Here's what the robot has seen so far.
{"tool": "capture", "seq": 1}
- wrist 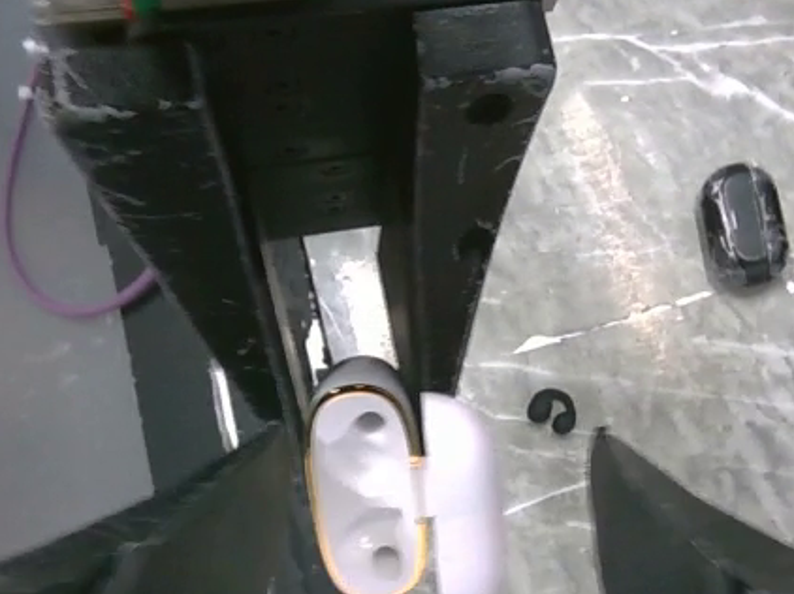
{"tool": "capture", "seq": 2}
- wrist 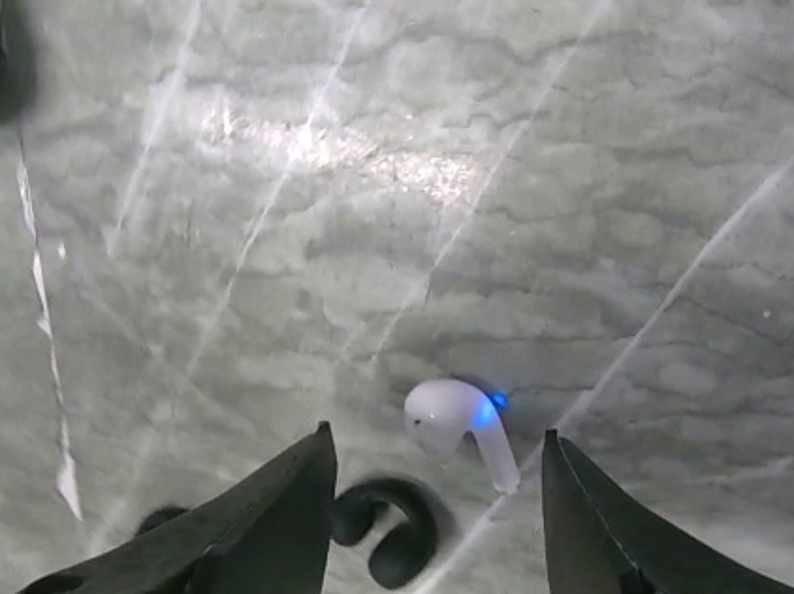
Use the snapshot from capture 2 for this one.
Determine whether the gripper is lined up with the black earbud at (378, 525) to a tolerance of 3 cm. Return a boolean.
False
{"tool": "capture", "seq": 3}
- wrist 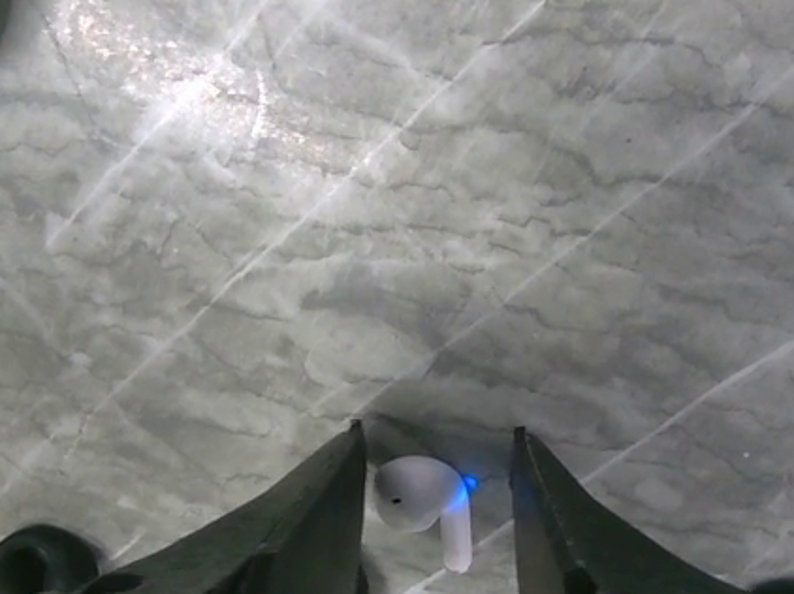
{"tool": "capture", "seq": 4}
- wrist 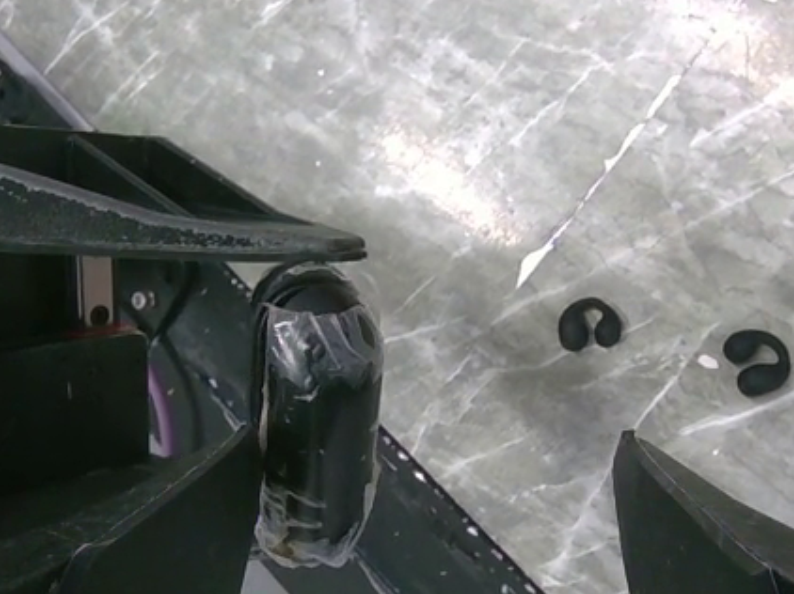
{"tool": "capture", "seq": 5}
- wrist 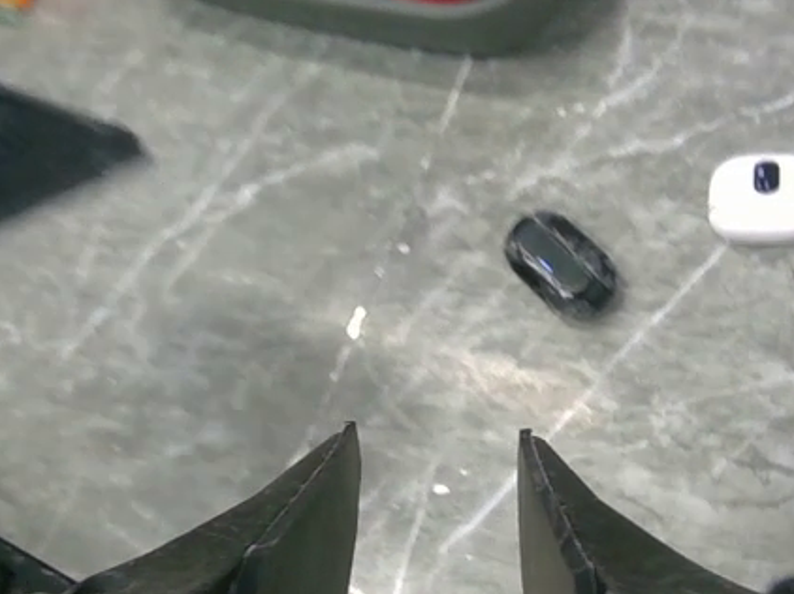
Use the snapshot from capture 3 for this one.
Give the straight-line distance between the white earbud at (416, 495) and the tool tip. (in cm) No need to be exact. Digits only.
1
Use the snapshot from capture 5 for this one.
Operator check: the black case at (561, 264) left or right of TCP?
right
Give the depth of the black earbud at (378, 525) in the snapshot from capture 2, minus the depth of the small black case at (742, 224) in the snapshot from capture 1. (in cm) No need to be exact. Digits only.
-20
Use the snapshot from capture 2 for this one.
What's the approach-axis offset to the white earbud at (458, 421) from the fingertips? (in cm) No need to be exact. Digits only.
1
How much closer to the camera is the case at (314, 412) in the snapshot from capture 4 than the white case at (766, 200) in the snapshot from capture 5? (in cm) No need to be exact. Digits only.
22
